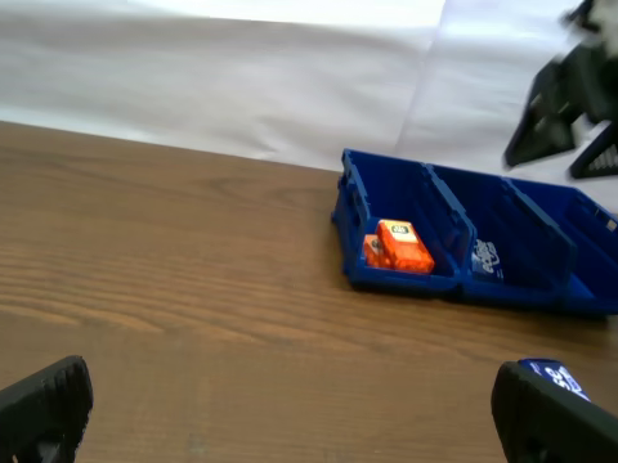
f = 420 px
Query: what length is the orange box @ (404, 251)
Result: I'd guess 0.061 m.
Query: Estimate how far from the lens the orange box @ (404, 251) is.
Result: About 0.382 m from the camera.
